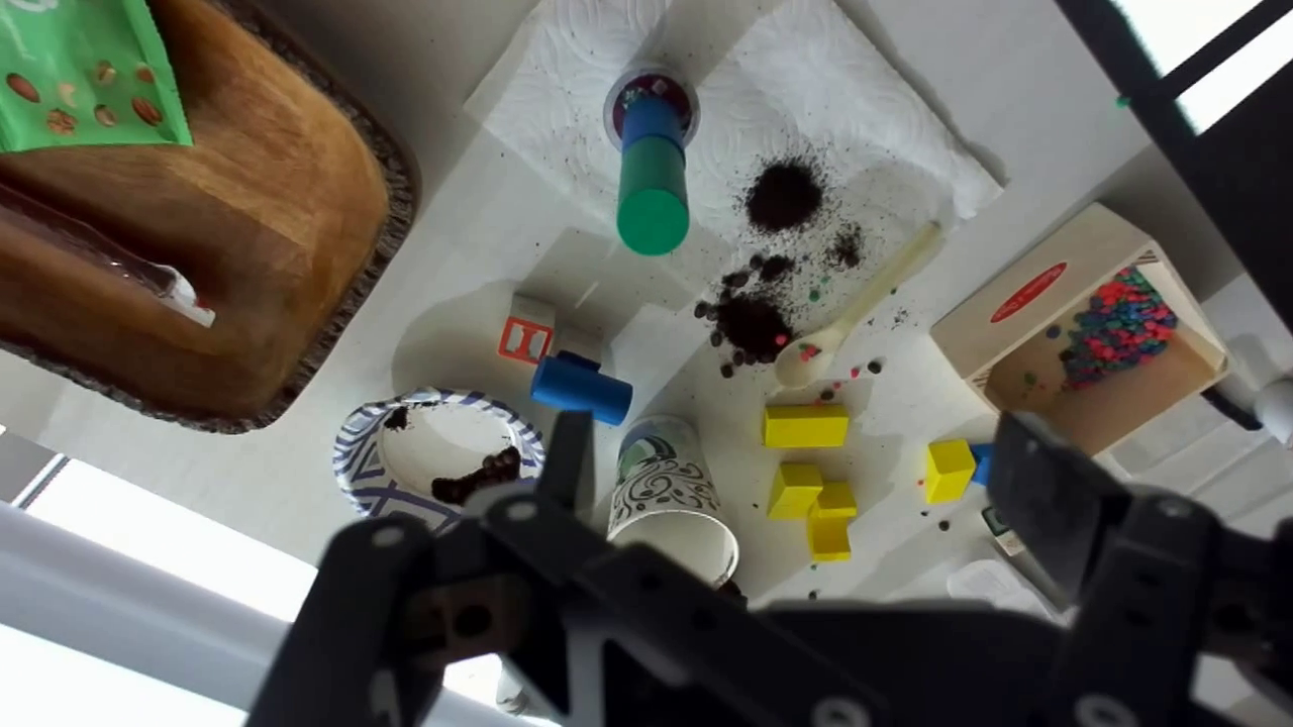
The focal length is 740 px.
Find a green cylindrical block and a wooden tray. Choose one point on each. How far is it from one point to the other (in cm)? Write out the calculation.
Green cylindrical block: at (653, 218), depth ≈ 28.8 cm
Wooden tray: at (271, 208), depth ≈ 42.7 cm
Gap across the image ≈ 22.2 cm
Depth gap = 42.7 - 28.8 = 13.9 cm
Distance = √(gap across the image² + depth gap²) = √(22.2² + 13.9²) = 26.2 cm
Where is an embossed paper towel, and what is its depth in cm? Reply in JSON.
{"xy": [801, 92], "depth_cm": 42.1}
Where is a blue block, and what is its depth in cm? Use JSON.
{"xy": [976, 447], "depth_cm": 57.8}
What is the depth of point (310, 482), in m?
0.565
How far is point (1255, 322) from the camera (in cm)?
53.0
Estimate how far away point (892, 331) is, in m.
0.517
